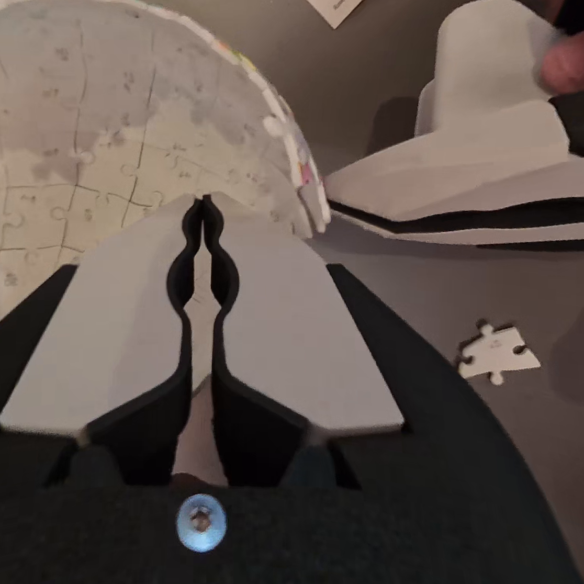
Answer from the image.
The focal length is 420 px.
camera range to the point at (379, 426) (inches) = 2.8
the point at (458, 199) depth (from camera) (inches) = 4.6
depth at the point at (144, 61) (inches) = 4.2
